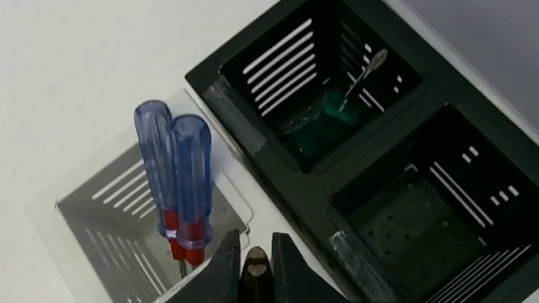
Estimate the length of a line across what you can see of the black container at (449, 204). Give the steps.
Actual span ≈ 18.4 cm
Edge pixels: (243, 30), (526, 295)
Apparent span = √((526 - 243)² + (295 - 30)²) = 388 px
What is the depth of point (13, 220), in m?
0.37
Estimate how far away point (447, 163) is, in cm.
24.7
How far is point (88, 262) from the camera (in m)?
0.21
